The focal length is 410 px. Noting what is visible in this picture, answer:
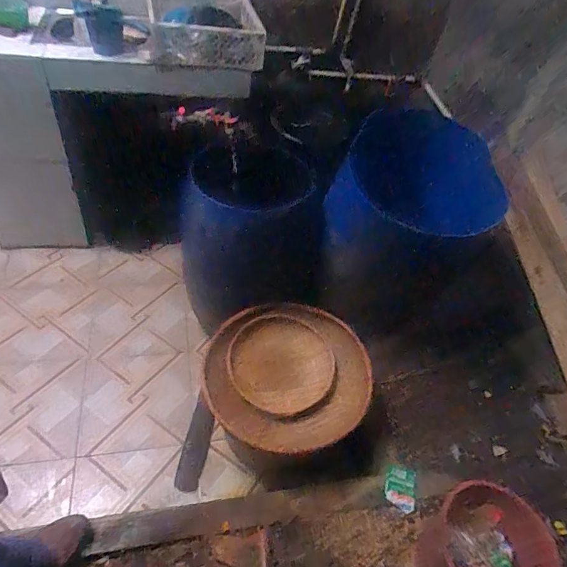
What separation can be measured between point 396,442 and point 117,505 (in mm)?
1060

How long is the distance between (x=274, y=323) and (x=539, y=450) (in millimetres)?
1083

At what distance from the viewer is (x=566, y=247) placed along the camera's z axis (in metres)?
1.546

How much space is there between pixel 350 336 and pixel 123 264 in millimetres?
1132

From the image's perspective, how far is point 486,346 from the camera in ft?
5.542

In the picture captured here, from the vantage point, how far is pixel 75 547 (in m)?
1.045

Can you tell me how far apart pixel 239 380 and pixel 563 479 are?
117.8 centimetres

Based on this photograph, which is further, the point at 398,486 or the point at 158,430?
the point at 158,430

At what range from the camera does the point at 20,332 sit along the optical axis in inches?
63.31

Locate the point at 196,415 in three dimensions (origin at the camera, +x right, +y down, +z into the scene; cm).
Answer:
(-31.4, 47.3, 145.3)

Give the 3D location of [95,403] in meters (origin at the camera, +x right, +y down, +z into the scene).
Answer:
(-0.693, 0.441, 1.477)

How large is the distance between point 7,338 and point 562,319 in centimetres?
212.1

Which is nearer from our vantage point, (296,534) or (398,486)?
(296,534)

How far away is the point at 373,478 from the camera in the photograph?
1.329 meters

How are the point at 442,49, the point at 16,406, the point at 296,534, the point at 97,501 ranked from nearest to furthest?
the point at 296,534 < the point at 97,501 < the point at 16,406 < the point at 442,49

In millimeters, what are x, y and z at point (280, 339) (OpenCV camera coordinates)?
(-12, 202, 1473)

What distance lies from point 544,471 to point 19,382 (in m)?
1.941

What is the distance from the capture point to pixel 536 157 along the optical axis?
1.707m

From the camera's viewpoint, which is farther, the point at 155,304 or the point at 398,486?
the point at 155,304

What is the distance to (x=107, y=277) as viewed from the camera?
1.867m

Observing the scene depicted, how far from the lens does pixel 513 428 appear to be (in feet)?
5.244

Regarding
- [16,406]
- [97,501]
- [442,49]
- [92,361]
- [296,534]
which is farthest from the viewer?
[442,49]

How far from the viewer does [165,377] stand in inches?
62.89
